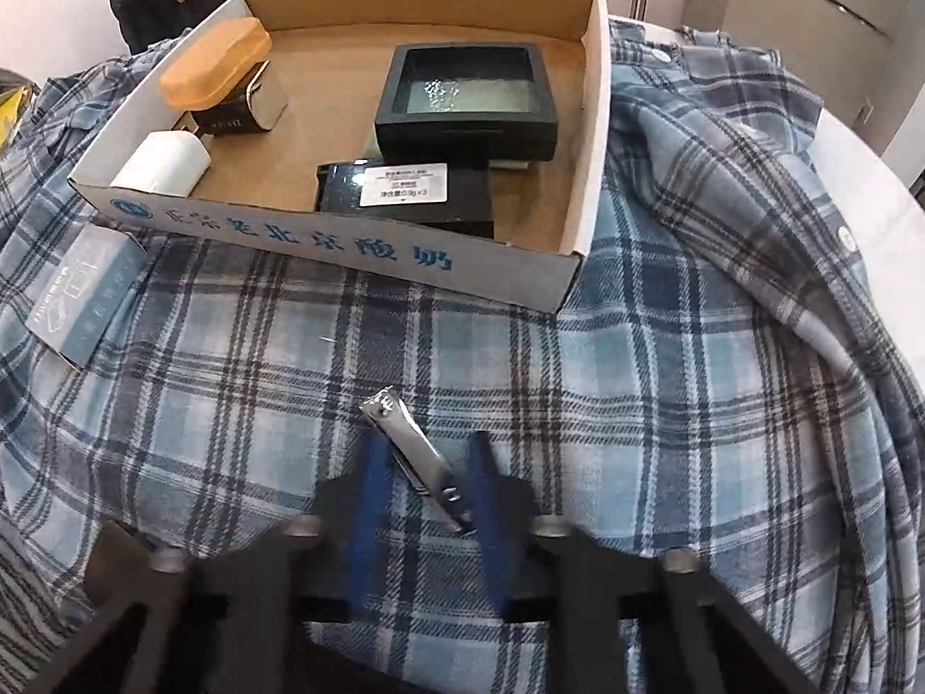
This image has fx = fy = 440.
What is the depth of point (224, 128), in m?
0.20
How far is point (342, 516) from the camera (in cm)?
8.1
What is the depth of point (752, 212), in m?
0.12
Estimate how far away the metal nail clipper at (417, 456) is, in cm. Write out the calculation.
True span ≈ 5.0 cm
Endpoints: (374, 395), (470, 531)
Span in the image = √((470 - 374)² + (531 - 395)²) = 166 px
Depth = focal length · true span / span in the image = 440 · 5.0 / 166 = 13.3 cm
